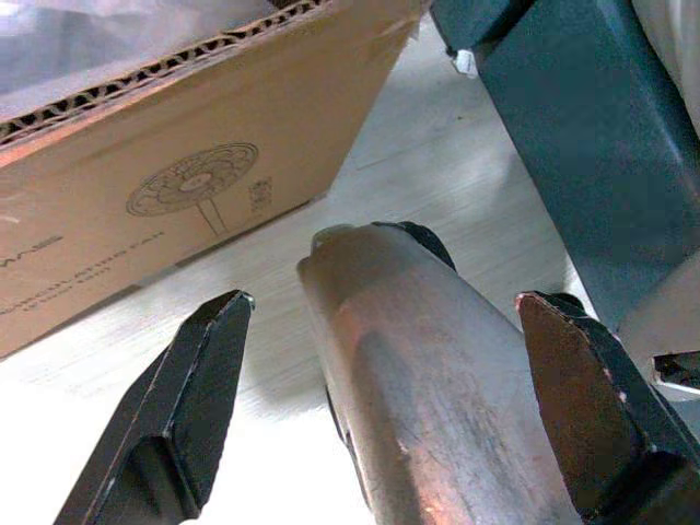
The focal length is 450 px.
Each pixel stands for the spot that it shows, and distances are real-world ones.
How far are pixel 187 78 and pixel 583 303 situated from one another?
23.52 inches

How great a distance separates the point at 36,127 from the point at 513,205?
1.880 ft

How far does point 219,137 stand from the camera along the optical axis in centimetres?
22.2

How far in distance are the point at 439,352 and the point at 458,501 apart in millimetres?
44

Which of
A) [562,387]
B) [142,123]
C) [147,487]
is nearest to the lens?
[147,487]

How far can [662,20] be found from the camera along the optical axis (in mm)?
390

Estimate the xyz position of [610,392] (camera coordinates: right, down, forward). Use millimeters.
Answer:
(43, 22, 73)

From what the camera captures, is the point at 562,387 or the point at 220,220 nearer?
the point at 562,387

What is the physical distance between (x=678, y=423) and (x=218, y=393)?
8.1 centimetres

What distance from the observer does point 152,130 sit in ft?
0.574

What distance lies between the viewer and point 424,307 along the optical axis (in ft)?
0.518

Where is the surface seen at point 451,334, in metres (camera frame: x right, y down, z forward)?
(0.032, 0.024, 0.143)

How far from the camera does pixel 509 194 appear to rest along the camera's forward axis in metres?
0.612

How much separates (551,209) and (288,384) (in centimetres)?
42.0

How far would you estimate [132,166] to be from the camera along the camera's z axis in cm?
20.0

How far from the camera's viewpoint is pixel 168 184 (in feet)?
0.823

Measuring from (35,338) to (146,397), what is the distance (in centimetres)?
50.8

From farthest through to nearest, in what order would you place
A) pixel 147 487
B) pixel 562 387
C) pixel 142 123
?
pixel 142 123 > pixel 562 387 > pixel 147 487

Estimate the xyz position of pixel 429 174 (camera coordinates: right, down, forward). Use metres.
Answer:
(0.101, -0.113, 0.591)

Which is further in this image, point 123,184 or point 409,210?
point 409,210

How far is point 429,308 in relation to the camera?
6.18 inches

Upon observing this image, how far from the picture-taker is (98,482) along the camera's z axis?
0.198 ft

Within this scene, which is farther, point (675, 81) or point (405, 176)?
point (405, 176)
